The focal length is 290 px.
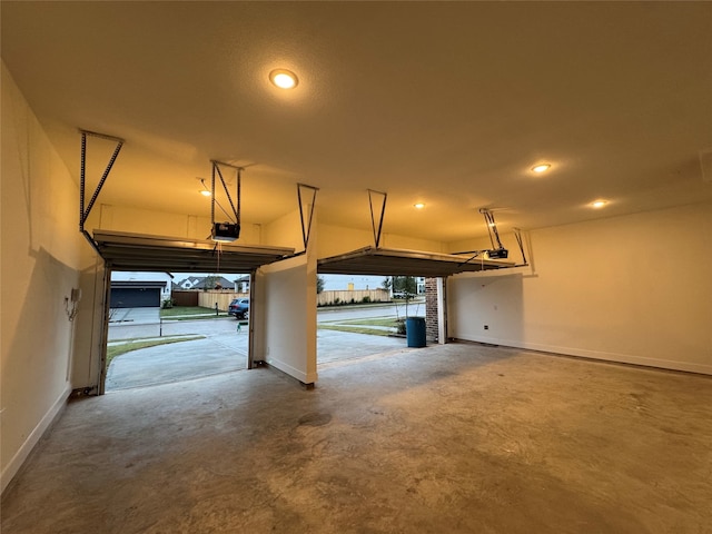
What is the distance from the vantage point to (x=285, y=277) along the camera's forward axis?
210 inches

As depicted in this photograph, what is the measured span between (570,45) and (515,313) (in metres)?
6.56

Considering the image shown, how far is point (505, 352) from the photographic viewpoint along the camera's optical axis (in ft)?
22.6

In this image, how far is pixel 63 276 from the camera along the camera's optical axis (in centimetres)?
351

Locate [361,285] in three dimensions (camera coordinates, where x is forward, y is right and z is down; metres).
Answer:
(29.27, 0.50, 1.83)

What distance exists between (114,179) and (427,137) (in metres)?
3.82

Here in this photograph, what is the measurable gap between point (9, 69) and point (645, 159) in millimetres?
5650

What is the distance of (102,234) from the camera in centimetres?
297

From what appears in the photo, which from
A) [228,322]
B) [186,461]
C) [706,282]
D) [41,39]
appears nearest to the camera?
[41,39]

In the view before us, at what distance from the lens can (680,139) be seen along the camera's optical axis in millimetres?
2848

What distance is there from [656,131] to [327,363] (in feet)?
19.0

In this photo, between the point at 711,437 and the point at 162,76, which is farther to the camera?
the point at 711,437

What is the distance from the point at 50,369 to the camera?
125 inches

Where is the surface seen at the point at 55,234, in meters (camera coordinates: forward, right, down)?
(3.11, -3.20, -0.35)

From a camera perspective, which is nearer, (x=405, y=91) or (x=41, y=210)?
(x=405, y=91)

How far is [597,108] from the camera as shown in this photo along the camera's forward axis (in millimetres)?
2350

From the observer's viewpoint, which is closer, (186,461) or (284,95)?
(284,95)

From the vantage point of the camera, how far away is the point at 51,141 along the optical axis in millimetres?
2789

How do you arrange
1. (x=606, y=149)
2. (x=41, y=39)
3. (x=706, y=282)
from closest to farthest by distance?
(x=41, y=39) → (x=606, y=149) → (x=706, y=282)

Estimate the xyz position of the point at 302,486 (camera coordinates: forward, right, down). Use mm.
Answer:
(2230, -411, 1672)

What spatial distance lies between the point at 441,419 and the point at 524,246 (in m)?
5.34

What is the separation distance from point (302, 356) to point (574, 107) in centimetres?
443

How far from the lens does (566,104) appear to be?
90.4 inches
